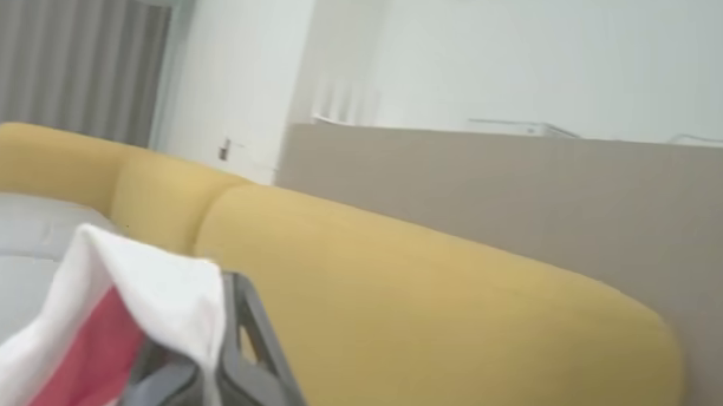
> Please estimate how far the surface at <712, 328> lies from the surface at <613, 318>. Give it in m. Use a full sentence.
Measured point to point, the surface at <712, 328> and the surface at <613, 318> are 0.184 m apart.
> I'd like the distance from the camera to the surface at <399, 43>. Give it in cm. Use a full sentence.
The estimated depth of the surface at <399, 43> from the camera is 202.6 cm.
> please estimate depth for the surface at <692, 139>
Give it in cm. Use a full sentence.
The distance from the camera to the surface at <692, 139> is 122.9 cm.
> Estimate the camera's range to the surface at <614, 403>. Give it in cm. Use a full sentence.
The range from the camera to the surface at <614, 403> is 74.9 cm.
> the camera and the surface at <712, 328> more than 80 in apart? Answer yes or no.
No.
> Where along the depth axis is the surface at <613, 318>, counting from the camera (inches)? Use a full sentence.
The surface at <613, 318> appears at a camera distance of 30.3 in.
